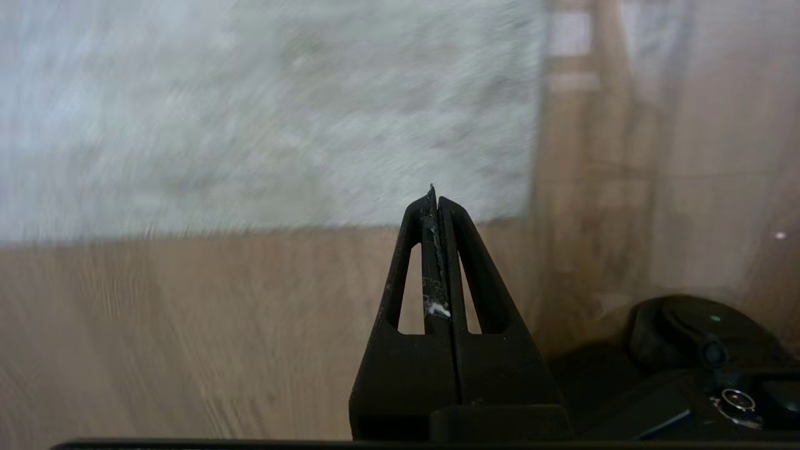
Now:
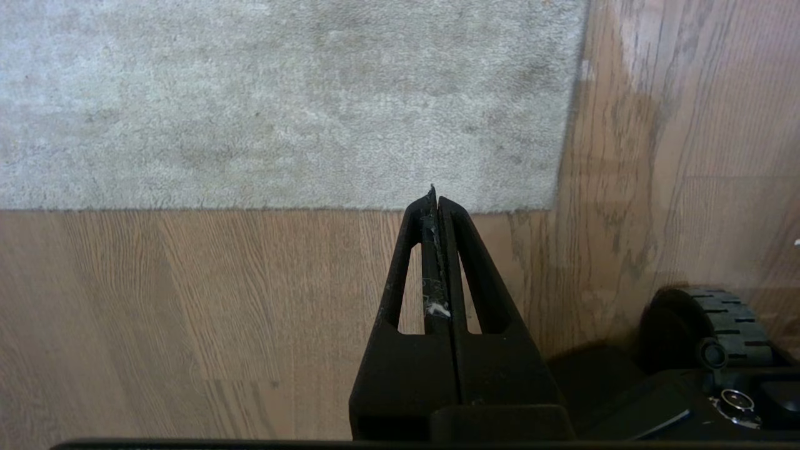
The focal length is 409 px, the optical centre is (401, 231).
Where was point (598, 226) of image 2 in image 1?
[577, 230]
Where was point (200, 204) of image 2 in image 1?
[185, 230]
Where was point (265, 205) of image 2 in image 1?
[247, 228]
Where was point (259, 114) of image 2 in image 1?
[235, 140]
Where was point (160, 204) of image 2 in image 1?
[147, 231]
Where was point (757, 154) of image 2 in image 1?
[730, 151]
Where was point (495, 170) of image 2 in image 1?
[469, 182]
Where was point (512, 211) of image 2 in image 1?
[489, 221]
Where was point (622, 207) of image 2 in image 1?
[599, 211]
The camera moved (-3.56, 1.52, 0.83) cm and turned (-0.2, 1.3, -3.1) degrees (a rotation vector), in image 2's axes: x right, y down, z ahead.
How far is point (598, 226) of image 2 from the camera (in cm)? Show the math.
Match in image 1: (577, 230)
Lens distortion: small
With the camera's turn undone = (577, 230) rotated by (0.2, -1.3, 3.1) degrees = (566, 238)
Parallax in x = 566 - 598 = -32 px
Pixels from centre = 566 - 401 = 165 px
Depth = (focal length * move right - pixels from centre * move ahead) / parallax = (409 * (-3.56) - 165 * 0.83) / (-32) = (-1456.04 - 136.95) / (-32) = -1592.99 / (-32) = 49.8 cm
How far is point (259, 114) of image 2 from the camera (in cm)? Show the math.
Match in image 1: (235, 140)
Lens distortion: small
With the camera's turn undone = (235, 140) rotated by (0.2, -1.3, 3.1) degrees = (229, 128)
Parallax in x = 229 - 259 = -30 px
Pixels from centre = 229 - 401 = -172 px
Depth = (focal length * move right - pixels from centre * move ahead) / parallax = (409 * (-3.56) - (-172) * 0.83) / (-30) = (-1456.04 - (-142.76)) / (-30) = -1313.28 / (-30) = 43.8 cm
